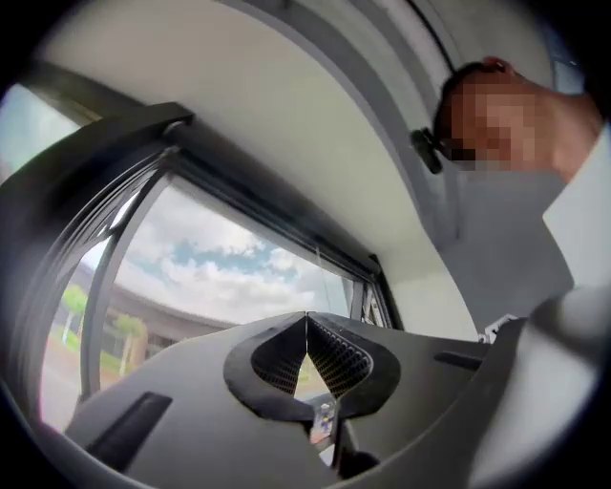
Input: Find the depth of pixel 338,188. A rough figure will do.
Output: Estimated at 0.38 meters.
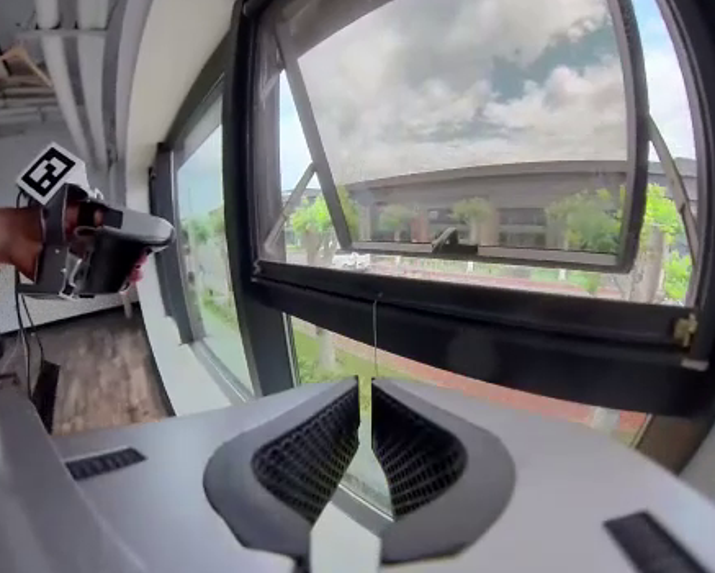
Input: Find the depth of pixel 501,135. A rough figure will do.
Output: Estimated at 0.32 meters.
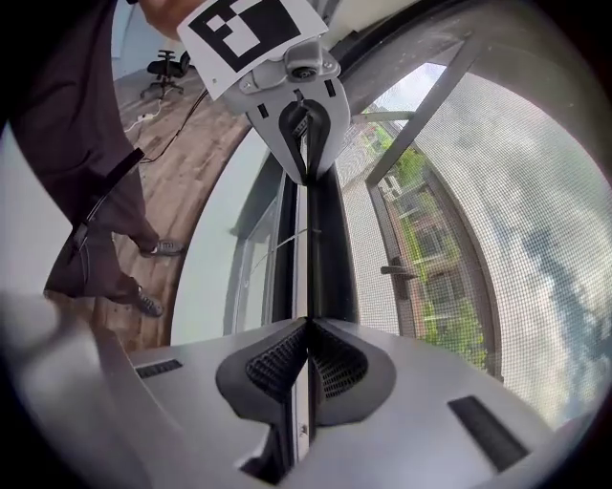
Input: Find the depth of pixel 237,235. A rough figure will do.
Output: Estimated at 1.02 meters.
